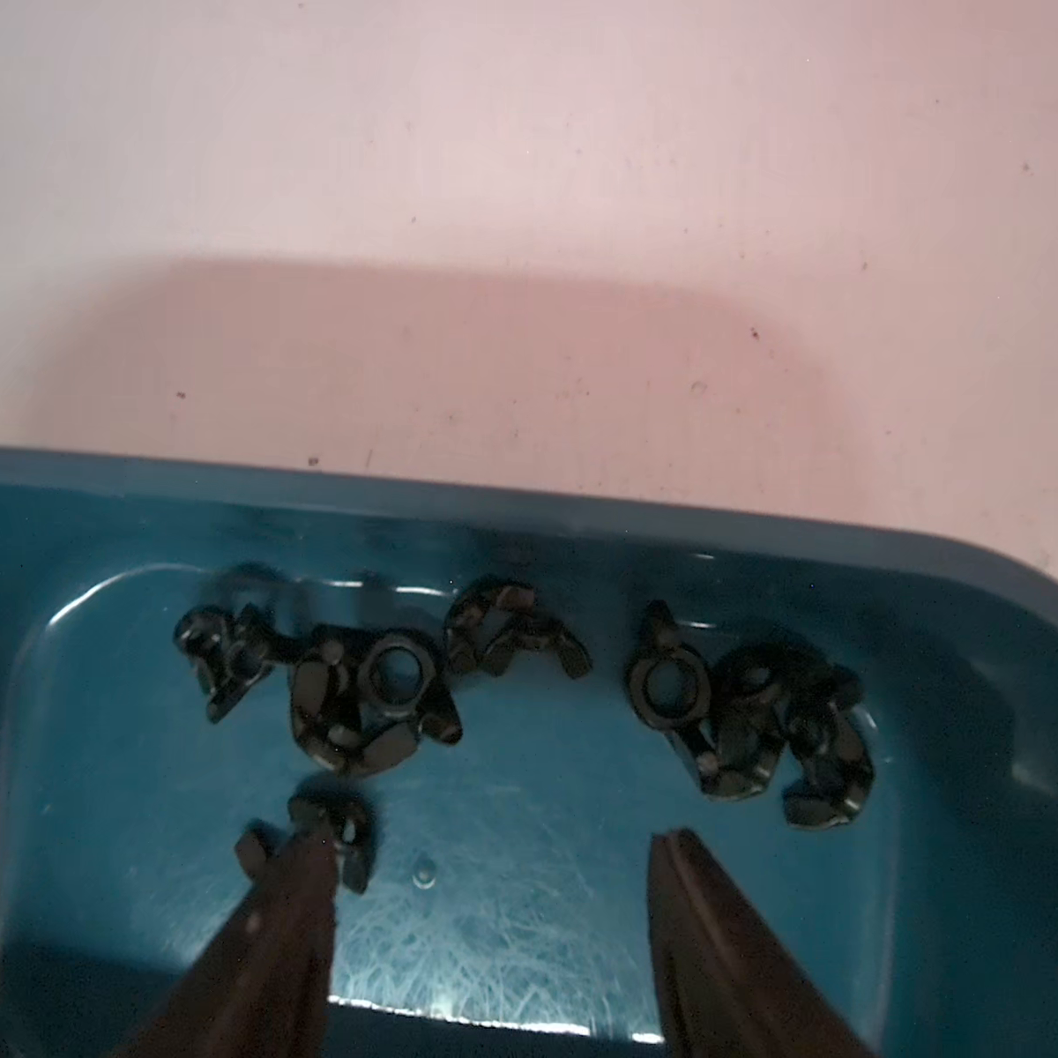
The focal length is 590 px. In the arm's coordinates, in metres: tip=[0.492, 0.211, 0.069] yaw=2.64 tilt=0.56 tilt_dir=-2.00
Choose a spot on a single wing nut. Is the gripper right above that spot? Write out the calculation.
Single wing nut: pixel (344, 823)
Going straight down, the gripper lands at: (518, 765)
Gap right in the image: about -0.044 m
Gap up in the image: about -0.014 m
Image right, in the arm's axes = (cos(yaw), sin(yaw)) = (cos(2.64), sin(2.64)) = (-0.877, 0.481)
Image up, in the arm's axes = (-sin(yaw), cos(yaw)) = (-0.481, -0.877)
Move = gap right * image right + gap up * image up = -0.044 * (-0.877, 0.481) + (-0.014) * (-0.481, -0.877) = (0.045, -0.009) m
Goal = tip + move = (0.492, 0.211) + (0.045, -0.009) = (0.537, 0.202) m
Distance to move = sqrt(0.045^2 + (-0.009)^2) = 0.046 m
Lined up (within 0.02 m)? 0.046 >= 0.02, so no
